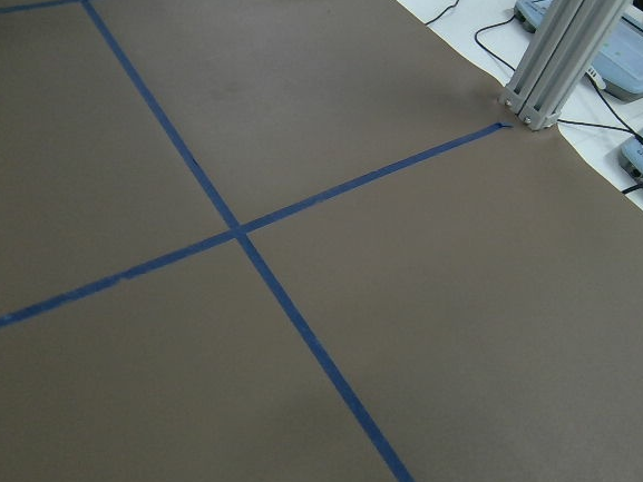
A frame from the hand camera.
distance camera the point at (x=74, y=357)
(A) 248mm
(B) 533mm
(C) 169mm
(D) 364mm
D

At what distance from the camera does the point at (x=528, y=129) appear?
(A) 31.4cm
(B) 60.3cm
B

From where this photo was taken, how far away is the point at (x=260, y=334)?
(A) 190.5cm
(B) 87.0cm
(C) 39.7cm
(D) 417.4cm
C

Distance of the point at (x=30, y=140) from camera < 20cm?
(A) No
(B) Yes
A

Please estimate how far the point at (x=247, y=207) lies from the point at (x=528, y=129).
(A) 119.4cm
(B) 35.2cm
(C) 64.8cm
B

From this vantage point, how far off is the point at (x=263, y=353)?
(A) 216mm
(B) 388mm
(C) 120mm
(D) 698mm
B

